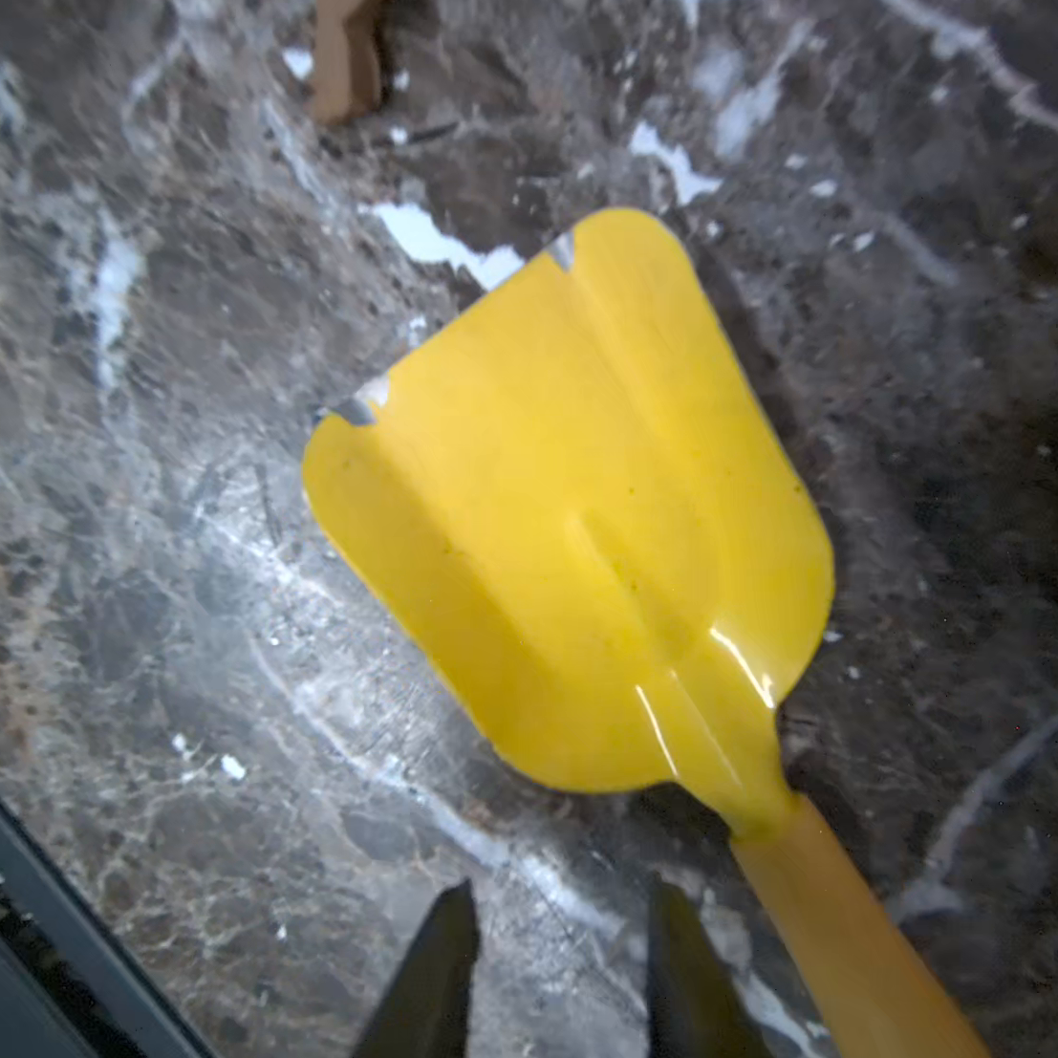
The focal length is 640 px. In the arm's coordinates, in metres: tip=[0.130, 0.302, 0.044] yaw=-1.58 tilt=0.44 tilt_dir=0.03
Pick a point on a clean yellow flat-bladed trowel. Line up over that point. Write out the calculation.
Clean yellow flat-bladed trowel: at (570, 513)
Going straight down, the gripper lands at: (560, 812)
Error right in the image ≈ 0.000 m
Error up in the image ≈ 0.056 m
Image right, in the arm's axes = (cos(yaw), sin(yaw)) = (cos(-1.58), sin(-1.58)) = (-0.009, -1.000)
Image up, in the arm's axes = (-sin(yaw), cos(yaw)) = (1.000, -0.009)
Move = error right · image right + error up · image up = 0.000 · (-0.009, -1.000) + 0.056 · (1.000, -0.009) = (0.056, -0.001) m
Target = tip + move = (0.130, 0.302) + (0.056, -0.001) = (0.186, 0.301) m
Distance to move = √(0.056² + (-0.001)²) = 0.056 m
Lined up before moving (within 0.02 m)? 0.056 ≥ 0.02, so no
